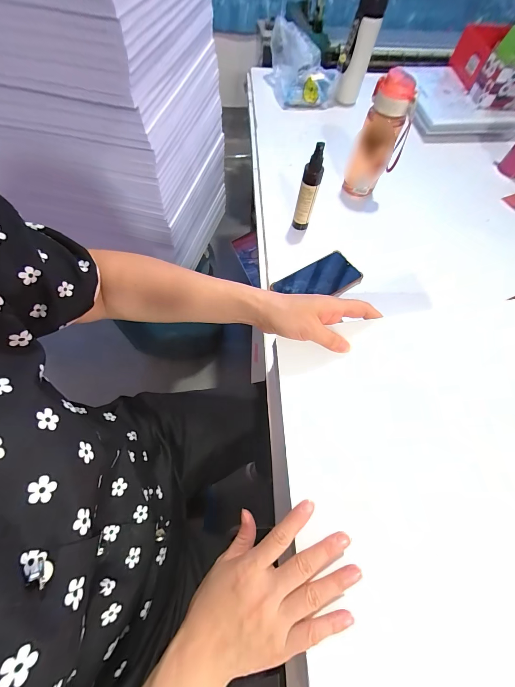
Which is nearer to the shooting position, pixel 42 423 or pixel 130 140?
pixel 42 423

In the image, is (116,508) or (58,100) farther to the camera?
(58,100)

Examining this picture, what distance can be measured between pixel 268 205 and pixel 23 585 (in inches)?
47.76

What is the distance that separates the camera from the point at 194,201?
2.072 feet

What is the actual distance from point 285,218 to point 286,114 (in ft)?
1.168

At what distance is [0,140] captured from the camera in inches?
17.31

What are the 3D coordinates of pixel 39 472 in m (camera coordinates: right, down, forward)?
(-0.143, 0.085, 0.181)

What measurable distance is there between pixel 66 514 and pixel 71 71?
18.99 inches

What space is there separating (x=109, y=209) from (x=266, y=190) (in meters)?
0.725

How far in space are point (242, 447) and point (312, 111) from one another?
984 mm

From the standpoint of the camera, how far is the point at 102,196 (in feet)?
1.630

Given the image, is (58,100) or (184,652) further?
(58,100)

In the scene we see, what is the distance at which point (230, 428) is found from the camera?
44.2 cm

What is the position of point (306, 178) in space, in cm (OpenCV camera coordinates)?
(8.8, -29.5, 49.6)

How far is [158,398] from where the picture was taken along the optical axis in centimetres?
48.0

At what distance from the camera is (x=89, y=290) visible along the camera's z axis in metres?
0.290

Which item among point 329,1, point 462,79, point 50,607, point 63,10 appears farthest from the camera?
point 329,1

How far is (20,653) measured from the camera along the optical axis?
0.145 meters

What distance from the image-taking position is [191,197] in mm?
611

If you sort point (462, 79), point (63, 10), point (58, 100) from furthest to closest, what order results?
point (462, 79) → point (58, 100) → point (63, 10)

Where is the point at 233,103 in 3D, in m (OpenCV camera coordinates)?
(-0.178, -1.802, 2.074)

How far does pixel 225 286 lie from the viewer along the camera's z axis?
1.070ft

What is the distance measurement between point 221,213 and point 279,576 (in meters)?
0.905
